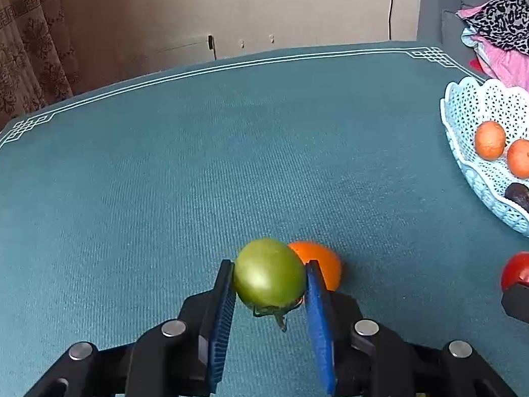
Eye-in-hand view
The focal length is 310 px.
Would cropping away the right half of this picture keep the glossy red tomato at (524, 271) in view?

No

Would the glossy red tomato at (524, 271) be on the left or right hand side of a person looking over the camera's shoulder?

Right

